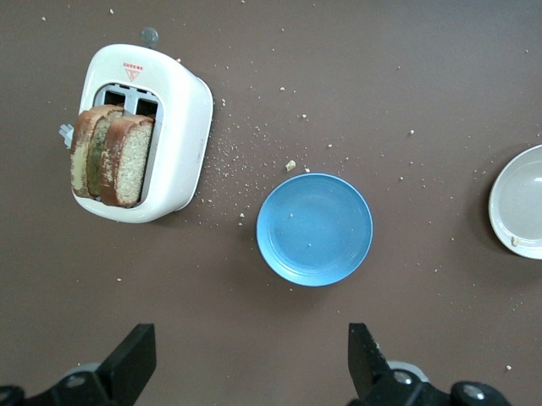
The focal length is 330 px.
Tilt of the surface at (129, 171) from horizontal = 87 degrees
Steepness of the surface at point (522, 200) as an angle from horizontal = 1 degree
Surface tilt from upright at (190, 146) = 1 degree
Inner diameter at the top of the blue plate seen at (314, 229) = 0.185 m
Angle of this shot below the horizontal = 81 degrees
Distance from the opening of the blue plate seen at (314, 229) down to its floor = 0.019 m
